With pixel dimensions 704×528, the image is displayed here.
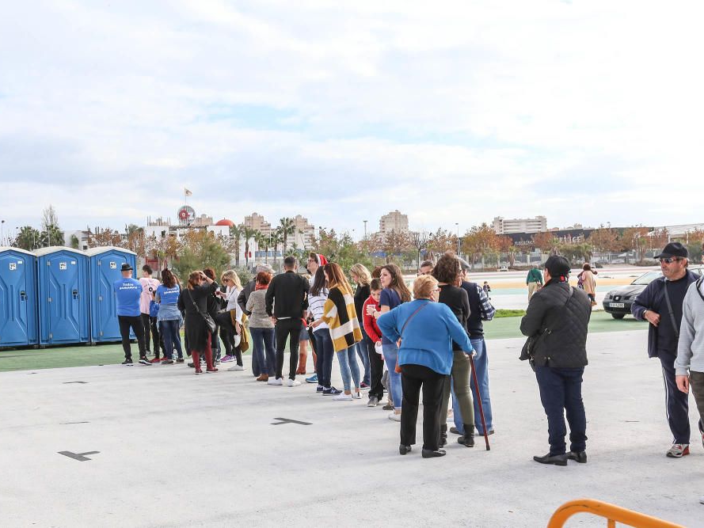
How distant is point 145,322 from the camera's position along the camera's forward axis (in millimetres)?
15083

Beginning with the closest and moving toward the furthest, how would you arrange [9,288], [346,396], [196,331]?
1. [346,396]
2. [196,331]
3. [9,288]

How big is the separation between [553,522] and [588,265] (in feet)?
64.9

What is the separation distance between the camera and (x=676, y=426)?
254 inches

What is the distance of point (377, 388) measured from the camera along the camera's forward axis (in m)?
9.35

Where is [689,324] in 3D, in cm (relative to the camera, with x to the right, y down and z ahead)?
(233, 42, 555)

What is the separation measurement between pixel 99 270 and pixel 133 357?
336cm

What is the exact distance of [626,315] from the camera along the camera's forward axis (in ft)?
73.0

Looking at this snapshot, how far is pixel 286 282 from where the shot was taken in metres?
10.9

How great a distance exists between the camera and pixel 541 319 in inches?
252

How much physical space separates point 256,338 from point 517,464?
5.94m

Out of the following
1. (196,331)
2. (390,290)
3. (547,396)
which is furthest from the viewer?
(196,331)

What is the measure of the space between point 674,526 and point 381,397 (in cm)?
707

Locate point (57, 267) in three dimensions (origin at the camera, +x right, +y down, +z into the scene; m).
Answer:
(-6.44, 0.07, 17.27)

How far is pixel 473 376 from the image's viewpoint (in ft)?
23.0

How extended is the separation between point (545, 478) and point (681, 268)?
203 cm

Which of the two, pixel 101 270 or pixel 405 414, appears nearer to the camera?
pixel 405 414

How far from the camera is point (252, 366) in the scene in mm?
13023

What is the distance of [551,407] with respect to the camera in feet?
20.9

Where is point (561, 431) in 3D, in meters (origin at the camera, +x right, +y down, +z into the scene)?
(1.64, 1.32, 6.28)

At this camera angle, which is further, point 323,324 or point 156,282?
point 156,282

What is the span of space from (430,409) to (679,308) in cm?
216

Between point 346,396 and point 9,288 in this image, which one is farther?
point 9,288
